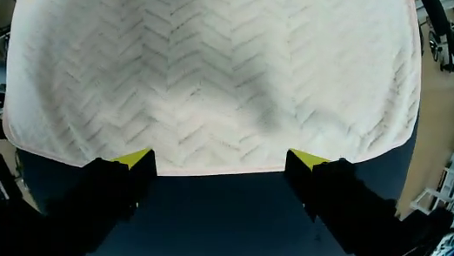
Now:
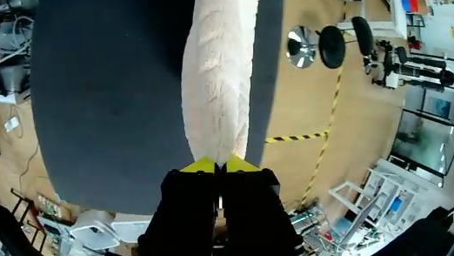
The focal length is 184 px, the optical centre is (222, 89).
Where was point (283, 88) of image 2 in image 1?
hidden
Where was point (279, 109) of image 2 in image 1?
hidden
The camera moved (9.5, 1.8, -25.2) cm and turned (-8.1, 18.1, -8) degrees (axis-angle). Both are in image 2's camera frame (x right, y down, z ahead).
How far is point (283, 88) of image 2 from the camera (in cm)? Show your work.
Same point in image 1: hidden, so can't triangulate
Depth ≈ 135.4 cm
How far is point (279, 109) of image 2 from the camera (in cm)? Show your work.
Same point in image 1: hidden, so can't triangulate
Depth ≈ 137.4 cm
